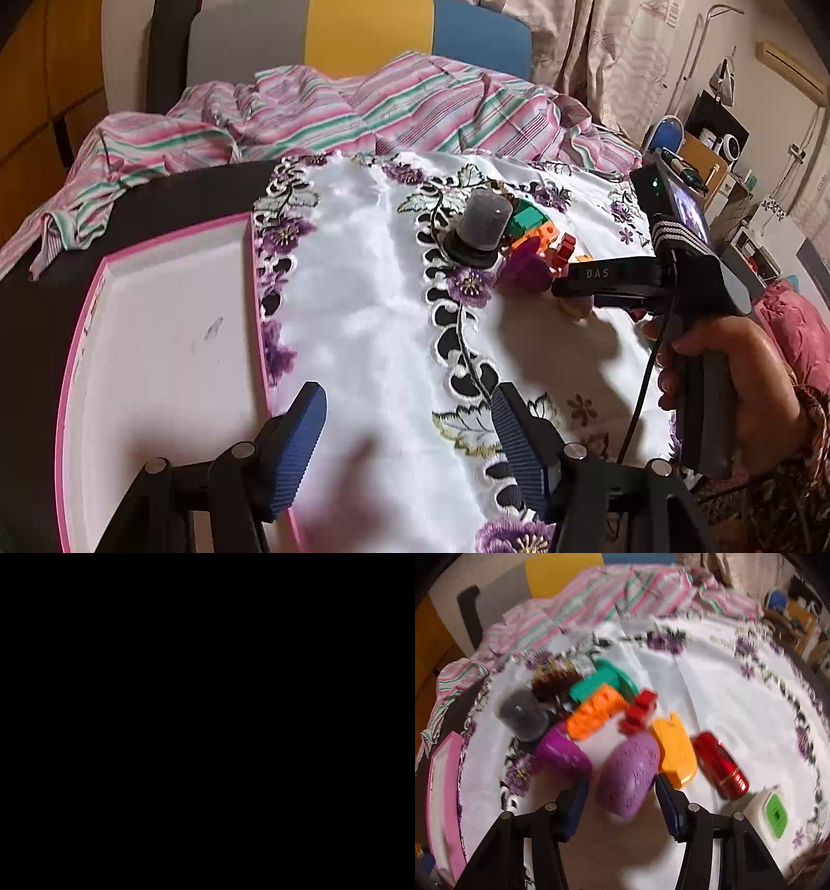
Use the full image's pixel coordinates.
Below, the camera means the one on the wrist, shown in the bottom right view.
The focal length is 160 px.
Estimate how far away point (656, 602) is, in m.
0.324
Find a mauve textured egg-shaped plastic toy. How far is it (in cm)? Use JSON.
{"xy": [629, 773], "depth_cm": 10.2}
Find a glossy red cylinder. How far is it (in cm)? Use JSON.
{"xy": [720, 764], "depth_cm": 11.8}
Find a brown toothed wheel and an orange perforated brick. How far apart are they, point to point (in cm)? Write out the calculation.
Brown toothed wheel: pixel (555, 683), depth: about 14.1 cm
Orange perforated brick: pixel (595, 711), depth: about 14.2 cm
Gap in the image plane: about 5.1 cm
Depth gap = 14.2 - 14.1 = 0.1 cm
Total distance = sqrt(gap in the image plane^2 + depth gap^2) = sqrt(5.1^2 + 0.1^2) = 5.1 cm
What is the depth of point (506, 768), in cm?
15.4
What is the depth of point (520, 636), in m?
0.376
